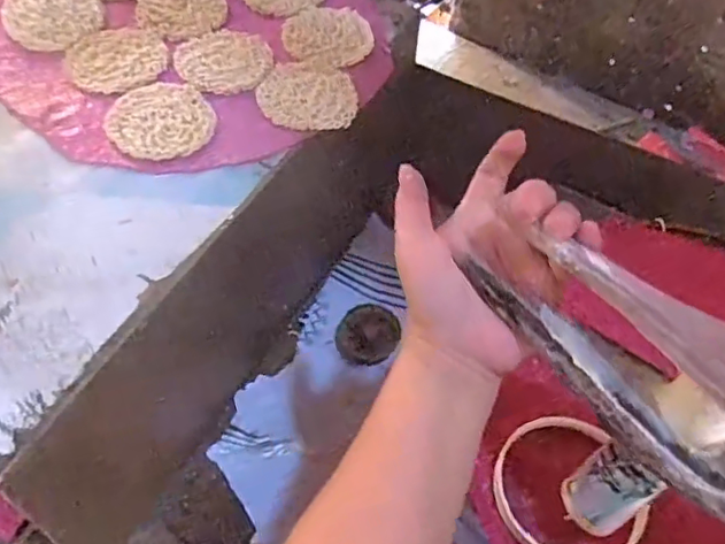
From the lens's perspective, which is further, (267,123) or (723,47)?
(723,47)

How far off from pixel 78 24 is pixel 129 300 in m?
0.289

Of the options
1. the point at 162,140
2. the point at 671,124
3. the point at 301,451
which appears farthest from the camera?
the point at 671,124

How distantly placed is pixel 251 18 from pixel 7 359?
362 mm

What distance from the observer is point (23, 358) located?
397 millimetres

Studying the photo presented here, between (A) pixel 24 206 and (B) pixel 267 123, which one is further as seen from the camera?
(B) pixel 267 123

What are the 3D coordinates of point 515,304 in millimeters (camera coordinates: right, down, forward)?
(78, 16, 341)

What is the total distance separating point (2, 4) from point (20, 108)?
0.120 meters

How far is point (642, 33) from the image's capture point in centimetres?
74.2

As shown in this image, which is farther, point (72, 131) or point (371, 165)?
point (371, 165)

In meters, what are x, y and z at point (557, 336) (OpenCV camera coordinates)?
(0.098, 0.032, 0.333)

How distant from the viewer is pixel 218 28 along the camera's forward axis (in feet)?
1.939

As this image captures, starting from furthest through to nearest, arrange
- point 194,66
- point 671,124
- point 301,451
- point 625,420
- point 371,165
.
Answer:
point 671,124
point 371,165
point 301,451
point 194,66
point 625,420

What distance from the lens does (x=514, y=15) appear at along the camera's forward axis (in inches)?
32.11

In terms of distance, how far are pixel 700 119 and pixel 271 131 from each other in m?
0.534

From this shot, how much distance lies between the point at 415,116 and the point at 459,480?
0.439 meters

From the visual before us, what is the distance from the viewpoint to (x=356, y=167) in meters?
0.698

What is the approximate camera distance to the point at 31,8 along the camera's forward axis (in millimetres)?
567

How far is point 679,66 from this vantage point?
742mm

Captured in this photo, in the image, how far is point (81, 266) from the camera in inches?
17.23

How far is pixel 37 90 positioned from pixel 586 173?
0.508m

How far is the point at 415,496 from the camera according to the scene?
0.321 meters

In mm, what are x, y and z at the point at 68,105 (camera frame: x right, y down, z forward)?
(-232, -132, 524)
